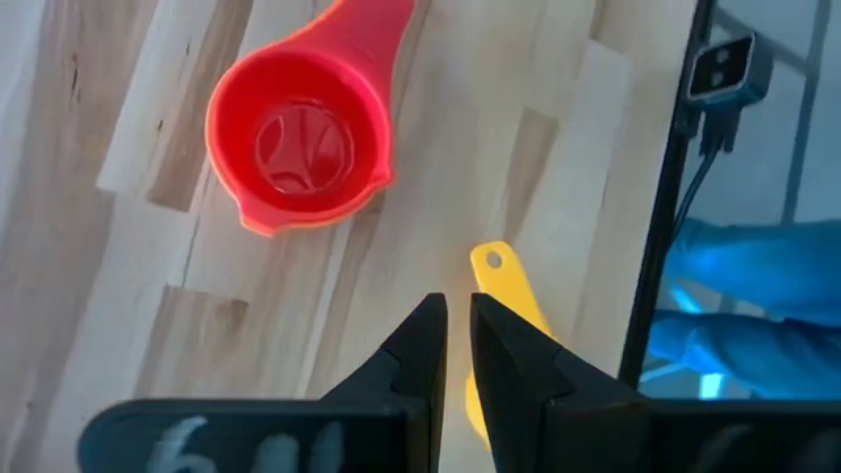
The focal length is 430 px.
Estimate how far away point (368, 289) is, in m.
0.263
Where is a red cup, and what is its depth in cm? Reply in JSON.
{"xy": [304, 146], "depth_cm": 23.8}
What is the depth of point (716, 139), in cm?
31.7
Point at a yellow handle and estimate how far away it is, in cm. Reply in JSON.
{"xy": [506, 281], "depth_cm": 25.7}
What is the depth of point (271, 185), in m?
0.229
